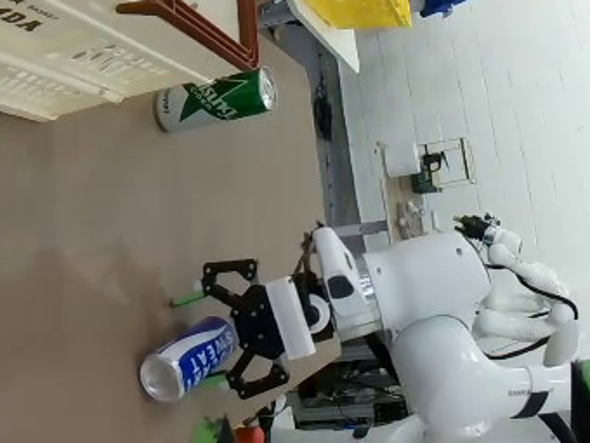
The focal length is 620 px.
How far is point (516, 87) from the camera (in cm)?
468.6
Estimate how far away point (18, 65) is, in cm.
35.5
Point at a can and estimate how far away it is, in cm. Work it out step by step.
Position in the image: (242, 96)
Edge pixels: (157, 113), (274, 88)
Span in the image = √((274 − 157)² + (113 − 88)²) = 120 px
True span ≈ 13.8 cm
Depth = focal length × true span / span in the image = 620 × 13.8 / 120 = 71.3 cm
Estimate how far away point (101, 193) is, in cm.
55.0
